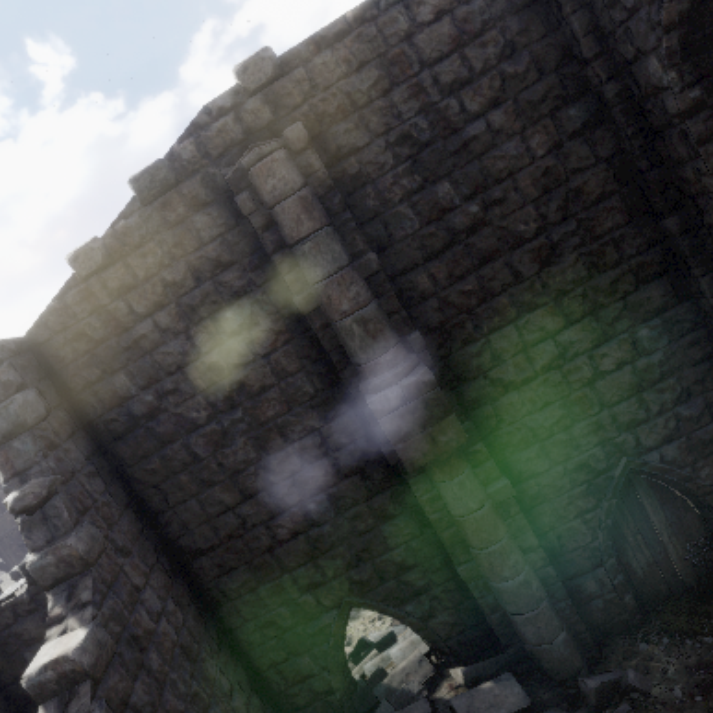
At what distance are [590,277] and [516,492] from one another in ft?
11.5

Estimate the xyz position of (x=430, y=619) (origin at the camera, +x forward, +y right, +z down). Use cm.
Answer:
(999, 118, 442)

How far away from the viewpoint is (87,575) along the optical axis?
7.27m

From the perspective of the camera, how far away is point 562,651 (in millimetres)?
9448

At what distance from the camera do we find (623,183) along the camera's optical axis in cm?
894

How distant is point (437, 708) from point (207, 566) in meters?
4.30

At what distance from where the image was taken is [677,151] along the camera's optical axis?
8.20 metres

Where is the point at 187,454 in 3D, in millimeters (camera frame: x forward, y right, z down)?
(9223, -2762, 1573)

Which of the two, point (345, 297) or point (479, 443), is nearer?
point (345, 297)

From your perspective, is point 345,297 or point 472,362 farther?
point 472,362

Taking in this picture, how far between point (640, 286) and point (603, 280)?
536mm

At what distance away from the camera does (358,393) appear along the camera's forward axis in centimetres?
896

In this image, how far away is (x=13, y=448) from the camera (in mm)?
7629

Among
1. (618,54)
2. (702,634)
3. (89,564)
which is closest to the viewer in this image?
(89,564)

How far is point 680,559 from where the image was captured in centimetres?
1025

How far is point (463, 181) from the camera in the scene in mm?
8833

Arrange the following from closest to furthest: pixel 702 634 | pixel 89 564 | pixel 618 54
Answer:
pixel 89 564
pixel 618 54
pixel 702 634

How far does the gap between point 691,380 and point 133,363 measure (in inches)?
335

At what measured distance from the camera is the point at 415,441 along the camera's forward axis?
28.2ft

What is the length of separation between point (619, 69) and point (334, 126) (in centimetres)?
383

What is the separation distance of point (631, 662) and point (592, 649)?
55 centimetres

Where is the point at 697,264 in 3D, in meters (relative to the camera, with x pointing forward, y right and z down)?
(8.82, 4.68, -1.28)

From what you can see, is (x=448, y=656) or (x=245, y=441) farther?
(x=448, y=656)
